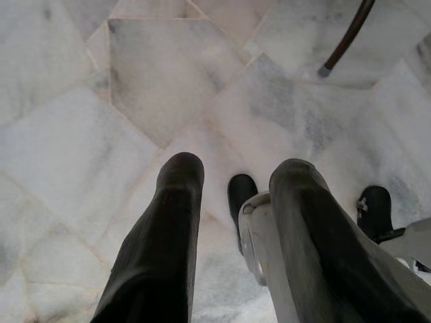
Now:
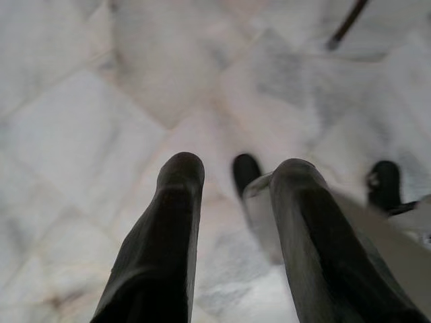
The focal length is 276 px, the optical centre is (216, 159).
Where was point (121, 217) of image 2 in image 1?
[110, 236]
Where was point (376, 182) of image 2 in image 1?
[366, 208]
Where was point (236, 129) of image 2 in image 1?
[229, 150]
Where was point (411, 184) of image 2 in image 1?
[400, 209]
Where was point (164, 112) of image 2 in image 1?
[158, 131]
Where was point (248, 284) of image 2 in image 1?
[237, 309]
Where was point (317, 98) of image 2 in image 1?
[309, 122]
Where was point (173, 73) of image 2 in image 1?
[168, 94]
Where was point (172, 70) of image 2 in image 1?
[167, 91]
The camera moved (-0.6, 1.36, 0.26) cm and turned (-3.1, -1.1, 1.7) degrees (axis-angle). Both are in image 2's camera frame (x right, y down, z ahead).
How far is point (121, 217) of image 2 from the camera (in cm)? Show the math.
Same point in image 1: (110, 236)
Lens distortion: small
With the camera's turn undone = (110, 236) rotated by (3.1, 1.1, -1.7) degrees = (119, 223)
Shift in y = 223 - 217 = 6 px, too small to triangulate
Depth by eye ≈ 64.6 cm
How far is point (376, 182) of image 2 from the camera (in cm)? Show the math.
Same point in image 1: (366, 208)
Lens distortion: small
With the camera's turn undone = (366, 208) rotated by (3.1, 1.1, -1.7) degrees = (373, 189)
Shift in y = 189 - 182 = 7 px, too small to triangulate
Depth by eye ≈ 61.2 cm
